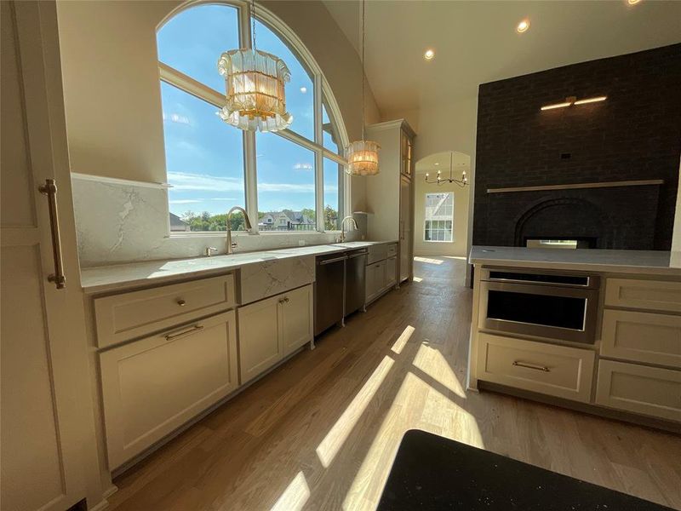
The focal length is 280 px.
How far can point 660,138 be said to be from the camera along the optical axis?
3.98 meters

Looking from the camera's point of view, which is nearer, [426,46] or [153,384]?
[153,384]

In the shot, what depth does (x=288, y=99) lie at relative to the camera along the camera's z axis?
11.2 feet

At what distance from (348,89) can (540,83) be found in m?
3.11

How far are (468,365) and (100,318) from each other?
7.41 ft

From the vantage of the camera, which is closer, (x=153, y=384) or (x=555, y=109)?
(x=153, y=384)

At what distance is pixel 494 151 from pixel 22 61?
5.59 m

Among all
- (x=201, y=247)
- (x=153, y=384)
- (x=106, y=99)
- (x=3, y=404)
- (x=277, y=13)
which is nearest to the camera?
(x=3, y=404)

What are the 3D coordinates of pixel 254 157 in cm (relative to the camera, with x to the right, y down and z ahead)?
(-87, -99, 282)

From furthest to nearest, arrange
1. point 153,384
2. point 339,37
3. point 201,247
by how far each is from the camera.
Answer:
point 339,37 → point 201,247 → point 153,384

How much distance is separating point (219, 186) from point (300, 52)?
7.57ft

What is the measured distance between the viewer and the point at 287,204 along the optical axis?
343 cm

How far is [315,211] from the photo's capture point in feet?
13.3

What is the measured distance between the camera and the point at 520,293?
174 cm

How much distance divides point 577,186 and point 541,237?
35.8 inches

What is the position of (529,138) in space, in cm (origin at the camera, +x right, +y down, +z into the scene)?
(314, -195, 466)

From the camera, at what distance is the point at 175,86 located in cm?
211

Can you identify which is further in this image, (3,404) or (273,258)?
(273,258)

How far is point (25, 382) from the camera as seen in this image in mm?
914

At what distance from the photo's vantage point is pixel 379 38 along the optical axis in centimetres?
448

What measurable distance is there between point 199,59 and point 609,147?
557 centimetres

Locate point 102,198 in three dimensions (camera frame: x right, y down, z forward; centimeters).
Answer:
(-138, -33, 162)

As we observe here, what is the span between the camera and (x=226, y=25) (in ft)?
8.47
